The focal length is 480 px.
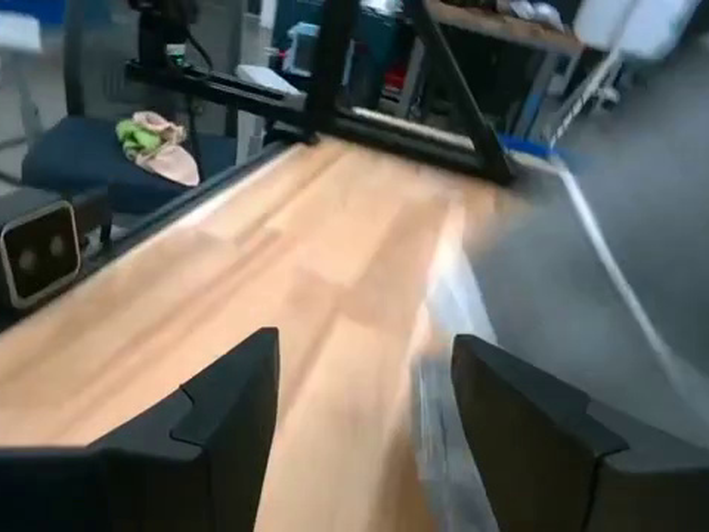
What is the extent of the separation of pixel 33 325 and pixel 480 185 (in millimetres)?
470

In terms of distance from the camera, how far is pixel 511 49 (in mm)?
2588

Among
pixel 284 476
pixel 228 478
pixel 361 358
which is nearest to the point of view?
pixel 228 478

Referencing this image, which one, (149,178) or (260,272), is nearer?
(260,272)

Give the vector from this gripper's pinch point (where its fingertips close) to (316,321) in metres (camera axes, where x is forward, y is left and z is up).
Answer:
(0.171, 0.026, -0.014)

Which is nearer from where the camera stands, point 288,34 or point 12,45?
point 12,45

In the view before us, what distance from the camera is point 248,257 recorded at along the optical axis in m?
0.322

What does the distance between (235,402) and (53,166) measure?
123.4 cm

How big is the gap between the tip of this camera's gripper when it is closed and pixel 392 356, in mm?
164

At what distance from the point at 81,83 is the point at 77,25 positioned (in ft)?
0.500

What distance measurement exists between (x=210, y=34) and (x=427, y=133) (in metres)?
0.987

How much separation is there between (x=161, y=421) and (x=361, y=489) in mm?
153

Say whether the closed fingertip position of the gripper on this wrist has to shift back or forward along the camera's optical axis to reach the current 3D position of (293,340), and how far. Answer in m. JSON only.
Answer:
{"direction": "forward", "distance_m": 0.152}

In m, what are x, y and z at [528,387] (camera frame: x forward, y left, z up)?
(0.079, -0.028, -0.020)

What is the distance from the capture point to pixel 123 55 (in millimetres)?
1316

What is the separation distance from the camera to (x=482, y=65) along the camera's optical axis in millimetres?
2891

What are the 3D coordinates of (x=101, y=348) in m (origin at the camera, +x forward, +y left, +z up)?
(0.223, 0.124, -0.040)

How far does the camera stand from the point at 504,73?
2.850 metres

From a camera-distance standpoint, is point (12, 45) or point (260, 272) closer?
point (260, 272)

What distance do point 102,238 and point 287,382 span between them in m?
0.163

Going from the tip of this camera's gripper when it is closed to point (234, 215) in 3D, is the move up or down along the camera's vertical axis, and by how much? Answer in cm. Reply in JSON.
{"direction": "up", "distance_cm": 5.9}

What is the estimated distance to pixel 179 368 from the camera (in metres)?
0.225

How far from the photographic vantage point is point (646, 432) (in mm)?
67

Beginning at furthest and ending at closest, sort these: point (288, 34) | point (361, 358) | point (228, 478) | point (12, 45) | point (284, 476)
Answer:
point (288, 34), point (12, 45), point (361, 358), point (284, 476), point (228, 478)

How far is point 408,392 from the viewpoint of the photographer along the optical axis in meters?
0.249

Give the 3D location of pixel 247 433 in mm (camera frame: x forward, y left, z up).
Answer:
(75, 17, -27)

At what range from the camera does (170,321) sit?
0.251 m
